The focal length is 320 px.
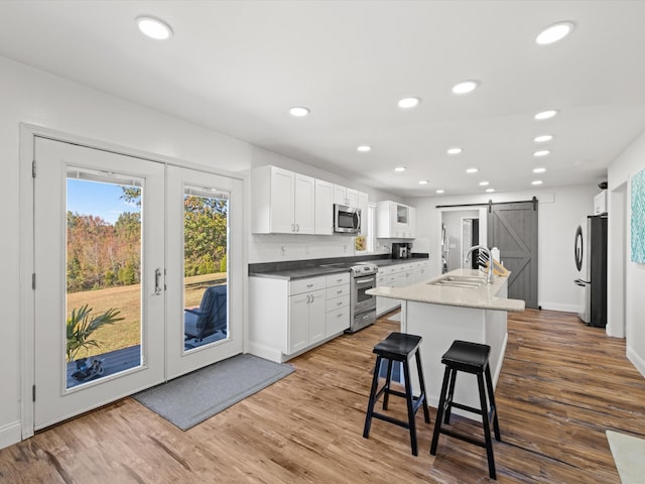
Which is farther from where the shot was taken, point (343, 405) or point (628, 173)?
point (628, 173)

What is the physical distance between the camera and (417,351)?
7.58ft

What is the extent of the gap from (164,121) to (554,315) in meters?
6.81

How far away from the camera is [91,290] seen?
245 cm

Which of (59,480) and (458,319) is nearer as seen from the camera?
(59,480)

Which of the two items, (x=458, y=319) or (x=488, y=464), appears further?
(x=458, y=319)

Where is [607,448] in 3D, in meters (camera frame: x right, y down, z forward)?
(1.85, 1.34, 2.06)

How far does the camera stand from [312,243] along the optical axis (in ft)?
15.6

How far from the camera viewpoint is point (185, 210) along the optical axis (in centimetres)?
306

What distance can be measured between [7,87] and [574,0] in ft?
10.5

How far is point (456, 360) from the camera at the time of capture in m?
1.92

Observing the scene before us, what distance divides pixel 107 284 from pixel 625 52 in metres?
3.84

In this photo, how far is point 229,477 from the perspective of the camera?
1.79 m

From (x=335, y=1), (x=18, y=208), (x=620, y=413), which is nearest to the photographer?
(x=335, y=1)

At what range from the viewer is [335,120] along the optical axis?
297cm

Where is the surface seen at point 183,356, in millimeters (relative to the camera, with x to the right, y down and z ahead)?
(-1325, 1093, 3041)

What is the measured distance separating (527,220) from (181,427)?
6.91 meters

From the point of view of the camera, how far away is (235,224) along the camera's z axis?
352 centimetres

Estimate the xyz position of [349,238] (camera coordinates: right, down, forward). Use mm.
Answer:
(475, -63, 5656)

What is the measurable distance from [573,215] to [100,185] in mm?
7458

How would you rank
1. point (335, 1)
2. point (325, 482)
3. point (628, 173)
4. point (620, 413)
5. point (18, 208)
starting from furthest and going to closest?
point (628, 173)
point (620, 413)
point (18, 208)
point (325, 482)
point (335, 1)

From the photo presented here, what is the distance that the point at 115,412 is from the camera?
2410 mm

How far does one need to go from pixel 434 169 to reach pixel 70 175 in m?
4.42
